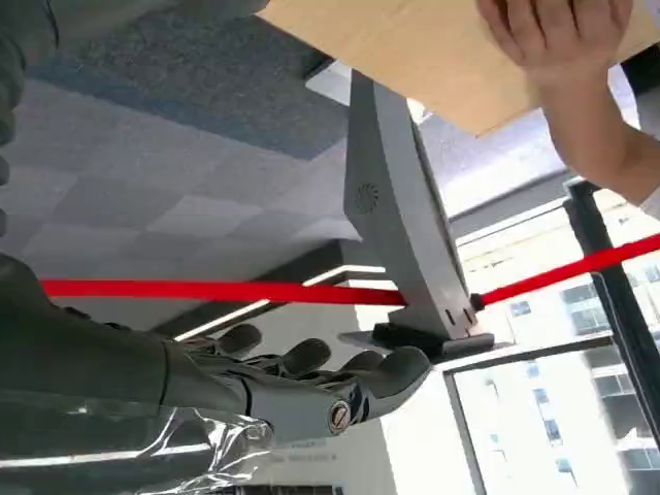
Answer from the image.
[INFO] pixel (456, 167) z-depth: 2.75 m.
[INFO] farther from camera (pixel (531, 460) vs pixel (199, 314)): Pixel (199, 314).
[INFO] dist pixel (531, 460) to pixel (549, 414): 0.40 m.
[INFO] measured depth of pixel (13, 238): 2.24 m.
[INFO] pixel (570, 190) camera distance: 3.28 m.
